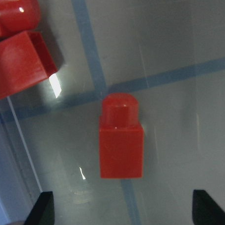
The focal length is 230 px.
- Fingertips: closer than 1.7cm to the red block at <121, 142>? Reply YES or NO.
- NO
